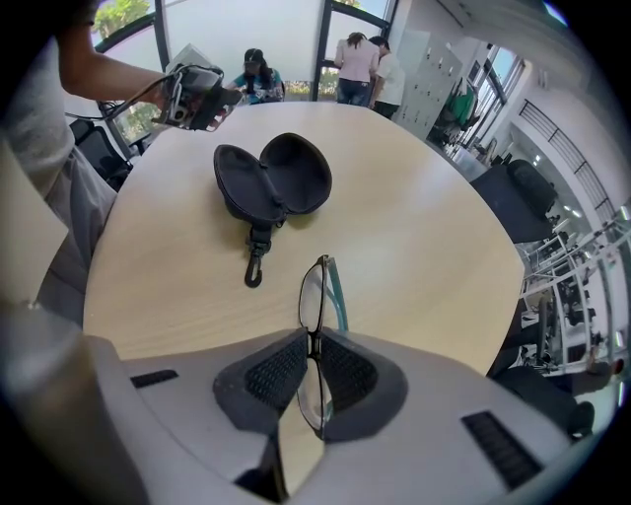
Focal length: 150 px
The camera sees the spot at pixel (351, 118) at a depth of 42 centimetres.
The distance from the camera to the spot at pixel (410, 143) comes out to 38 centimetres.
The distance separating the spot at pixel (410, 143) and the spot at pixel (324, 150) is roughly 36 centimetres.
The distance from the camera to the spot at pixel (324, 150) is 28 centimetres.
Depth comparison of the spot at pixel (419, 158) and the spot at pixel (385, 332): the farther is the spot at pixel (419, 158).
